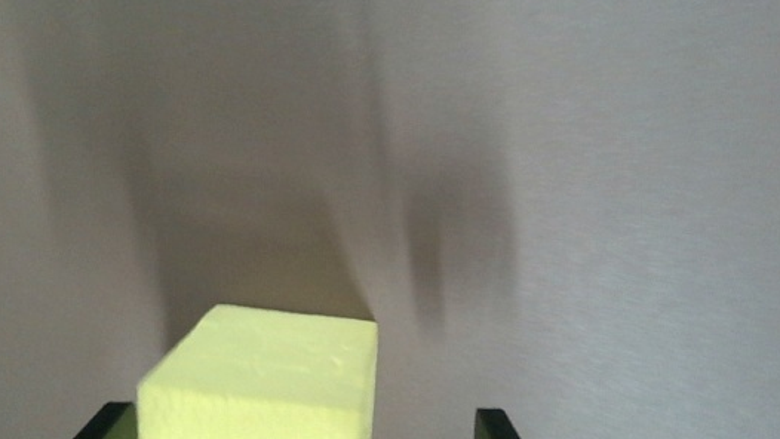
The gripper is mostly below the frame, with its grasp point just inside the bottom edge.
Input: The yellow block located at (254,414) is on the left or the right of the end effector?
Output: Left.
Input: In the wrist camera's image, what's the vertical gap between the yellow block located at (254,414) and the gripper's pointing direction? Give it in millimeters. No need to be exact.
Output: Up by 16 mm.
